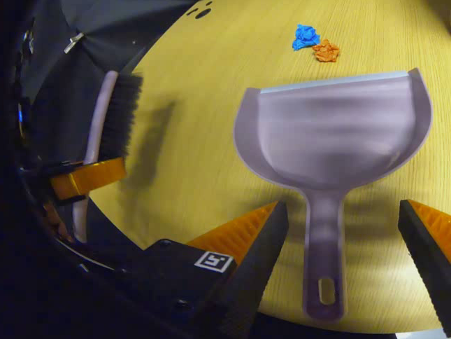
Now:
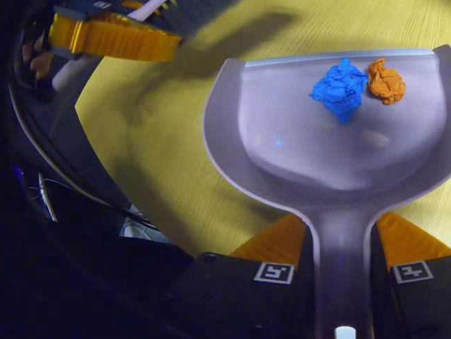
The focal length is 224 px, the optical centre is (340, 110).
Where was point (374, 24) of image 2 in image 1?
[378, 54]
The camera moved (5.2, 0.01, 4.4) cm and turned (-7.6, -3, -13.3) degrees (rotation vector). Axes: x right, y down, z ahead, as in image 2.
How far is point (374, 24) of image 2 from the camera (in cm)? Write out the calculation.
In image 1: (378, 54)
Lens distortion: too large to triangulate
Depth ≈ 23.1 cm
